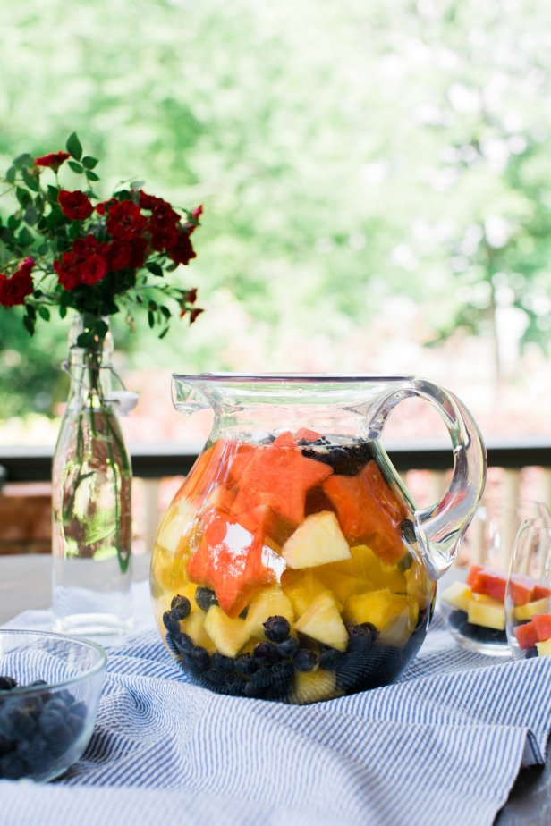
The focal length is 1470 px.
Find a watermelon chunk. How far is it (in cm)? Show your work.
Location: (229, 562)
Opposite edges: (213, 509), (242, 609)
Size in the image = sqrt((242 - 213)^2 + (609 - 509)^2) = 104 px
True size ≈ 7.0 cm
Depth = focal length * true size / size in the image = 1470 * 7.0 / 104 = 98.9 cm
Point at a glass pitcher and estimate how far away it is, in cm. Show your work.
Location: (304, 535)
Opposite edges: (237, 695), (371, 376)
Size in the image = sqrt((371 - 237)^2 + (695 - 376)^2) = 346 px
True size ≈ 23.7 cm
Depth = focal length * true size / size in the image = 1470 * 23.7 / 346 = 100.7 cm
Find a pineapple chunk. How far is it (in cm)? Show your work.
Location: (372, 569)
Opposite edges: (334, 563), (406, 584)
Size in the image = sqrt((406 - 334)^2 + (584 - 563)^2) = 75 px
True size ≈ 5.1 cm
Depth = focal length * true size / size in the image = 1470 * 5.1 / 75 = 100.0 cm
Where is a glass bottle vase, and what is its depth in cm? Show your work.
Location: (92, 501)
Opposite edges: (81, 316), (92, 635)
Size in the image = sqrt((92 - 81)^2 + (635 - 316)^2) = 319 px
True size ≈ 27.2 cm
Depth = focal length * true size / size in the image = 1470 * 27.2 / 319 = 125.3 cm
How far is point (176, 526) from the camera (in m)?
1.037
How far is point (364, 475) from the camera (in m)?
1.026
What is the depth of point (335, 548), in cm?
97.7
